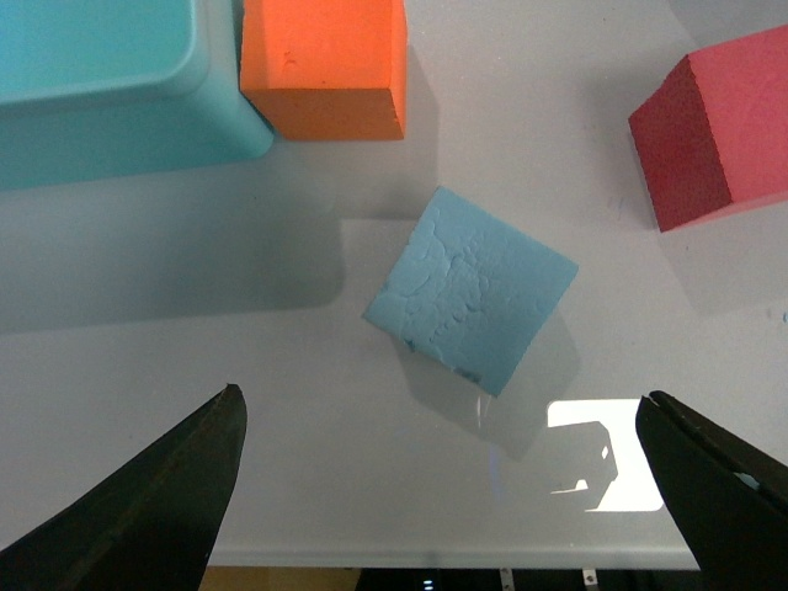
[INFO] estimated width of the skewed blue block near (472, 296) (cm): 5.8
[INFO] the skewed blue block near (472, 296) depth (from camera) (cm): 18.3
